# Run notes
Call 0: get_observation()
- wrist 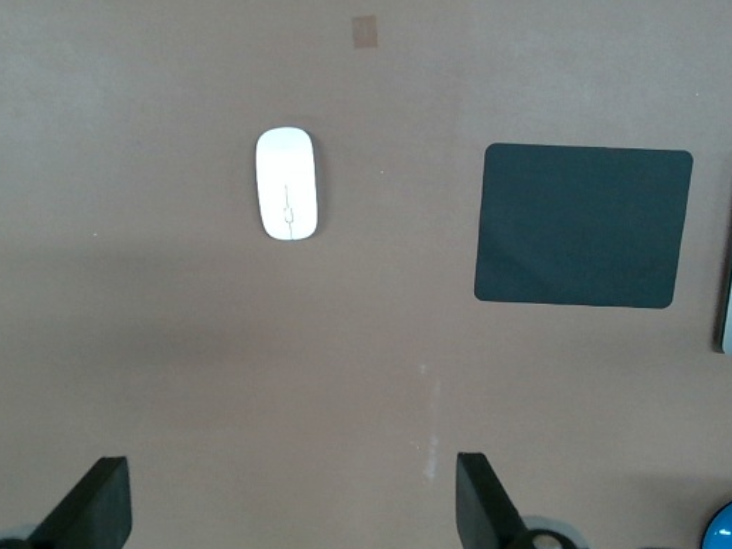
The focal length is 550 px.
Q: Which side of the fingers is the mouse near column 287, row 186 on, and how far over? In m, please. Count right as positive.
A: -0.034
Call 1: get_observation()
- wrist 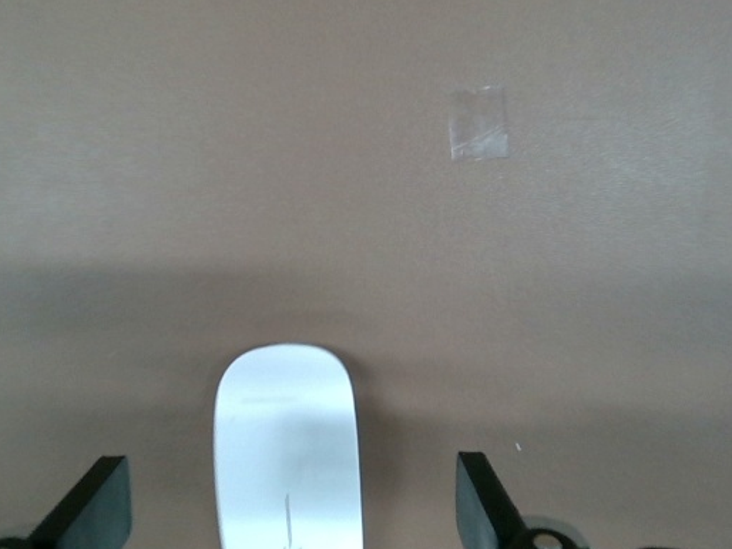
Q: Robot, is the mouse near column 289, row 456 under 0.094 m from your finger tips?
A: yes
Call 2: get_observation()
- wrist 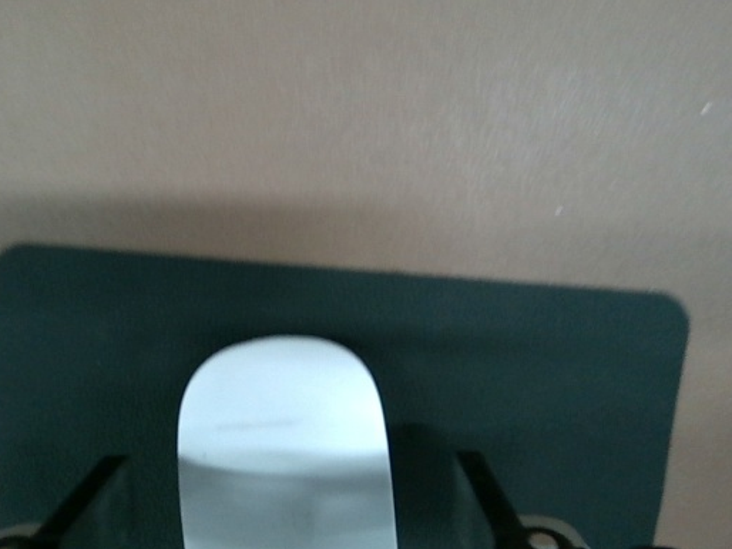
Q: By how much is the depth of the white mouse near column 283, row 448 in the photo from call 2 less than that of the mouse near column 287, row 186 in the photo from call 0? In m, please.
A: 0.406
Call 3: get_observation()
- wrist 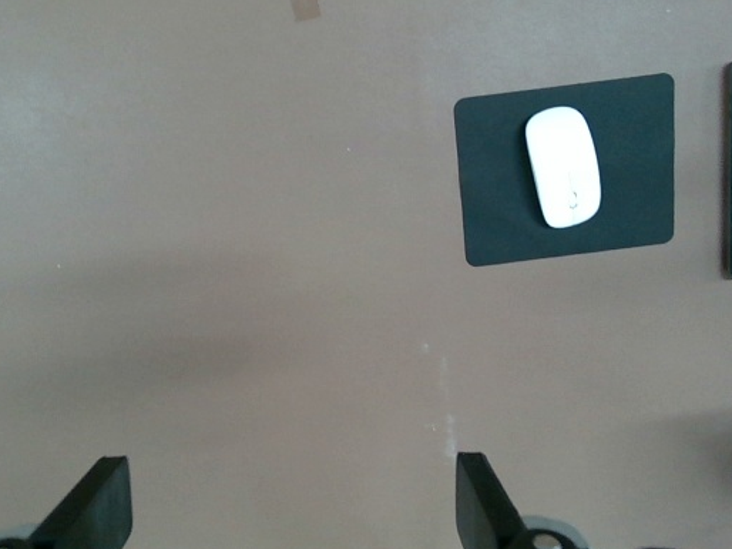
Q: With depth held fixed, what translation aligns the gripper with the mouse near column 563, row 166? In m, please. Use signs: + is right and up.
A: +0.224, +0.114
